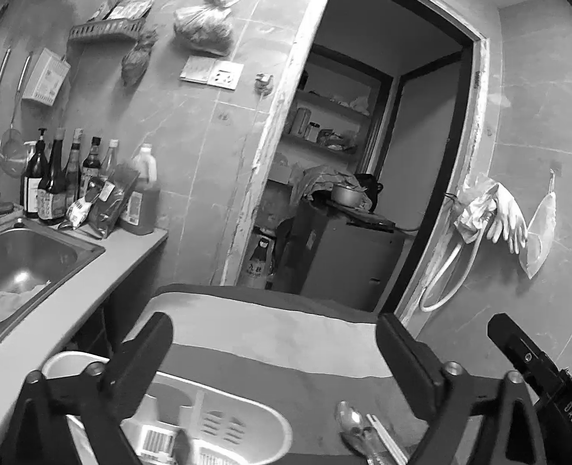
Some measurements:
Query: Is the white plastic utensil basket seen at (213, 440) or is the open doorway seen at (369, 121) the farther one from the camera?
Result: The open doorway
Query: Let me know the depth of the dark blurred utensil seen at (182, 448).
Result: 16.3cm
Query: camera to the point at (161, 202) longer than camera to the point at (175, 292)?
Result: Yes
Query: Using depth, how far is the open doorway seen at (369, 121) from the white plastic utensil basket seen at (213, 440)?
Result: 219.1cm
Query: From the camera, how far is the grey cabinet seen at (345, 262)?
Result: 123.9cm
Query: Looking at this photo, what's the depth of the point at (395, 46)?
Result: 159.1cm
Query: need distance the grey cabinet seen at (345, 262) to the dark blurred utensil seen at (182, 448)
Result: 114.7cm
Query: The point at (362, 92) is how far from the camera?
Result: 190.5cm
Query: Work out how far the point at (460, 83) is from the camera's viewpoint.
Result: 78.1cm
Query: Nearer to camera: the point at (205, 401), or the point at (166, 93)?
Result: The point at (205, 401)
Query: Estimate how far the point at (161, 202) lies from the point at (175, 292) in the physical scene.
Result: 36.8cm
